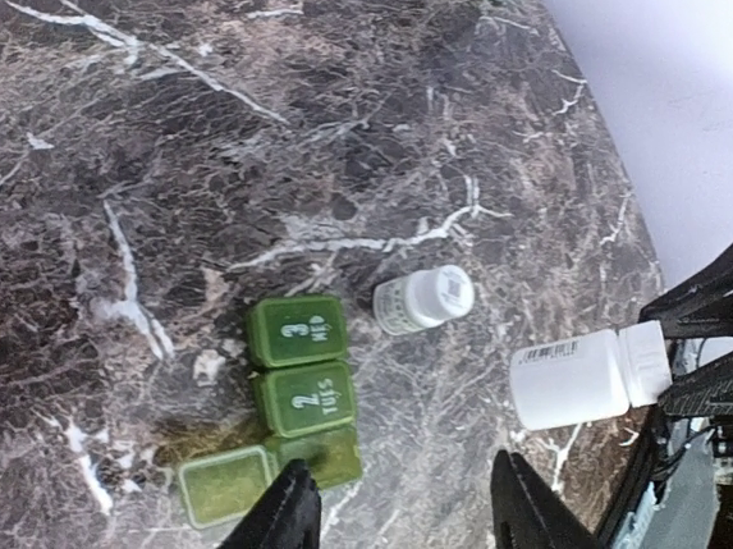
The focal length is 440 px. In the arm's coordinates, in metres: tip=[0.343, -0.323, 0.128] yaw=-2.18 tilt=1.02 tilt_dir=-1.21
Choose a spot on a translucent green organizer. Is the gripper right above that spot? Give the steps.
Translucent green organizer: at (293, 330)
Going straight down, the gripper lands at: (252, 442)
Gap right in the picture ≈ 0.013 m
Gap up in the picture ≈ 0.048 m
Picture right, in the arm's axes = (cos(yaw), sin(yaw)) = (cos(-2.18), sin(-2.18)) = (-0.572, -0.820)
Picture up, in the arm's axes = (-sin(yaw), cos(yaw)) = (0.820, -0.572)
Move = gap right × picture right + gap up × picture up = 0.013 × (-0.572, -0.820) + 0.048 × (0.820, -0.572) = (0.032, -0.038) m
New position = tip + move = (0.343, -0.323) + (0.032, -0.038) = (0.375, -0.361) m
Length of the move = √(0.032² + (-0.038)²) = 0.050 m
Lined up (within 0.02 m)? 0.050 ≥ 0.02, so no
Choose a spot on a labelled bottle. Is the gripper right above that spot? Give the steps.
Labelled bottle: at (415, 302)
Going straight down, the gripper lands at: (252, 442)
Gap right in the picture ≈ 0.072 m
Gap up in the picture ≈ 0.066 m
Picture right, in the arm's axes = (cos(yaw), sin(yaw)) = (cos(-2.18), sin(-2.18)) = (-0.572, -0.820)
Picture up, in the arm's axes = (-sin(yaw), cos(yaw)) = (0.820, -0.572)
Move = gap right × picture right + gap up × picture up = 0.072 × (-0.572, -0.820) + 0.066 × (0.820, -0.572) = (0.013, -0.097) m
New position = tip + move = (0.343, -0.323) + (0.013, -0.097) = (0.356, -0.420) m
Length of the move = √(0.013² + (-0.097)²) = 0.098 m
Lined up (within 0.02 m)? 0.098 ≥ 0.02, so no
